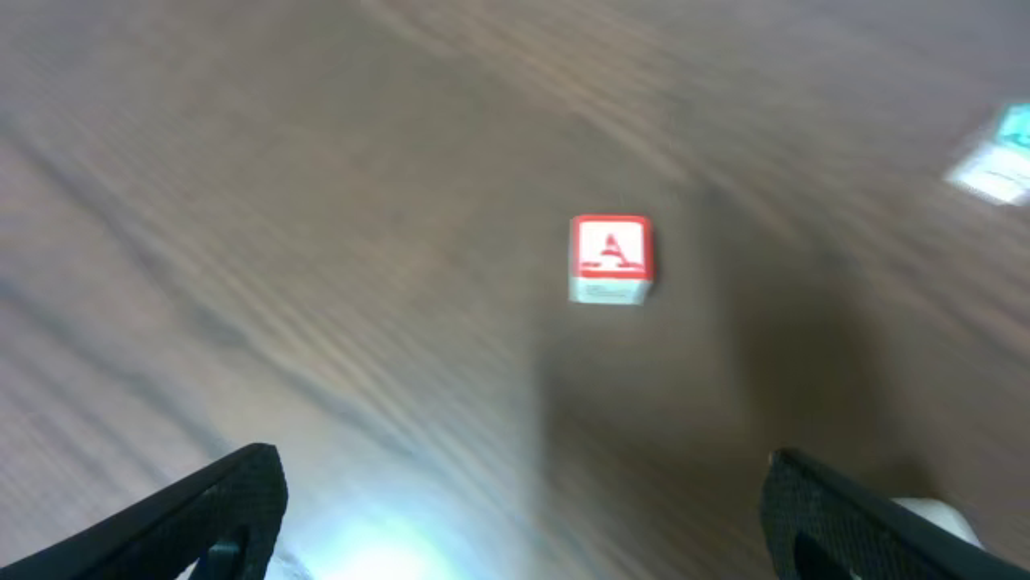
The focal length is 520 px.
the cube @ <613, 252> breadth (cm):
3.4
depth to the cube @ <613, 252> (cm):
22.3
